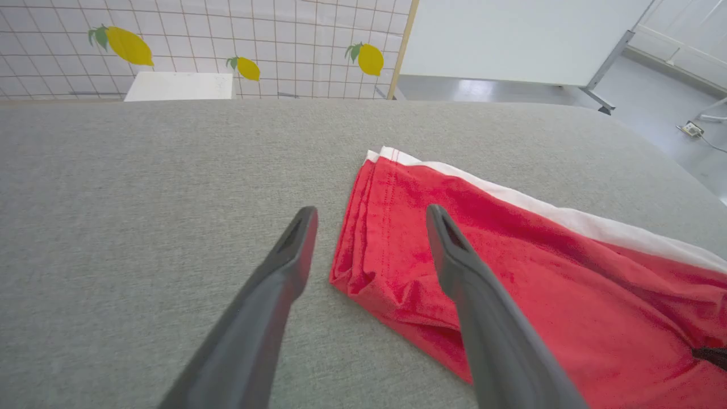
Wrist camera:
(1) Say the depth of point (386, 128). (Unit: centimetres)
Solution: 30.7 cm
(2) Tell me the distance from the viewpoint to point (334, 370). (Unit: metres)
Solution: 0.145 m
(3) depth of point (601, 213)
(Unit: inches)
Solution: 10.7 in
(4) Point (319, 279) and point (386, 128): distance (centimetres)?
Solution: 19.0 cm
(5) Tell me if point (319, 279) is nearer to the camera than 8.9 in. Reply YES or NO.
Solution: YES
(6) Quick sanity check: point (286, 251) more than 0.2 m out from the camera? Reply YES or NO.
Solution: NO
